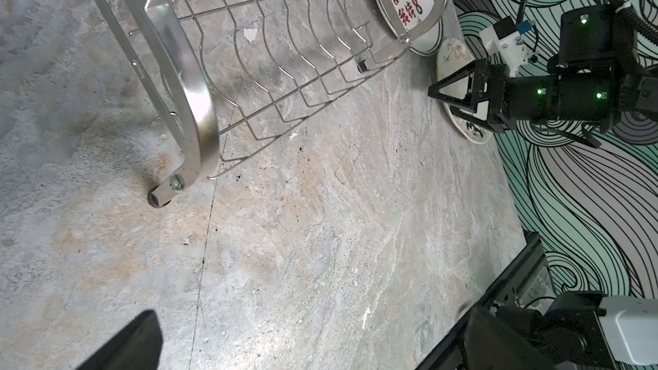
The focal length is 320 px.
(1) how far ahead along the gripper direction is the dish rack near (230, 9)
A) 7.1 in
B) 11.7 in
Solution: B)
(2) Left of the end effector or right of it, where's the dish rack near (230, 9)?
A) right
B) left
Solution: B)
